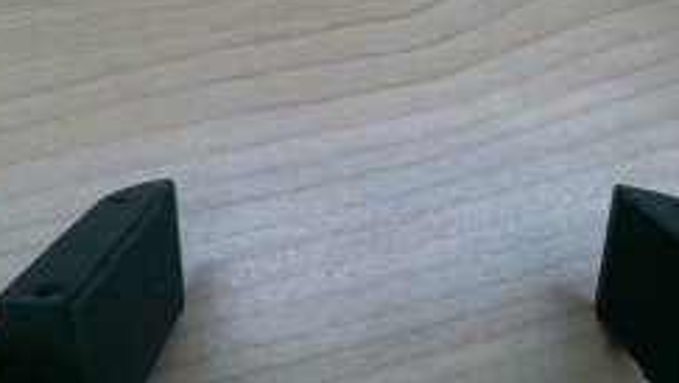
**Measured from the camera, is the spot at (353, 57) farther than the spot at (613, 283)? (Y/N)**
Y

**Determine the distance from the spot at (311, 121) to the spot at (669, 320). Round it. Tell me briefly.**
~3in

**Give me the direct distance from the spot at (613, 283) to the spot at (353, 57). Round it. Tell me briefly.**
Around 3in, point to point.

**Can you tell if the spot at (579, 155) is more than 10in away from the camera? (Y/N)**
N

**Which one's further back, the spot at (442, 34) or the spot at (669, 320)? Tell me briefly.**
It would be the spot at (442, 34).

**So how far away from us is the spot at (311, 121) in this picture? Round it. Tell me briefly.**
Somewhere near 5in.

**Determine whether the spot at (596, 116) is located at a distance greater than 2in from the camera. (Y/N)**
Y

